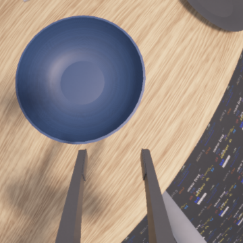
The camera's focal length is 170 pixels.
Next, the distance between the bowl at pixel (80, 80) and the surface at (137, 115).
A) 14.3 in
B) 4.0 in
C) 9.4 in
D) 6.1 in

B

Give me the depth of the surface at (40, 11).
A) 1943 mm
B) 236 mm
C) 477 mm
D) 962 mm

B

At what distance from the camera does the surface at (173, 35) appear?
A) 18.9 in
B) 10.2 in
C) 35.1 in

B

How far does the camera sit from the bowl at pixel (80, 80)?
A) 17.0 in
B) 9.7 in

B

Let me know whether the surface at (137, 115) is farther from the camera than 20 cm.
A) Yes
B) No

A

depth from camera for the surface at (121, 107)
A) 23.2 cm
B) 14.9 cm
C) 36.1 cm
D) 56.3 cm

A

